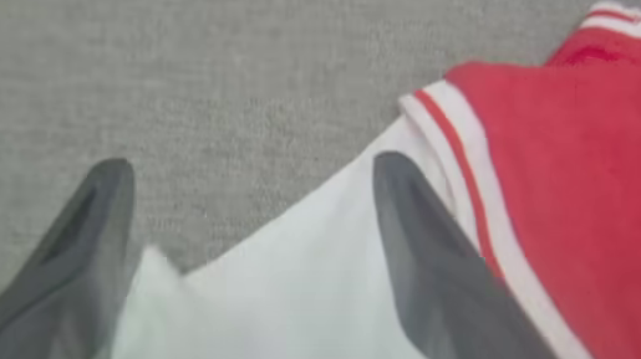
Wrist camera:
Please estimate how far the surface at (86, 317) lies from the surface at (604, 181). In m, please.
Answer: About 0.149 meters.
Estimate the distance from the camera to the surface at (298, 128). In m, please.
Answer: Its depth is about 0.186 meters.
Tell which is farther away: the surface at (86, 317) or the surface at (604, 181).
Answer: The surface at (604, 181) is further away.
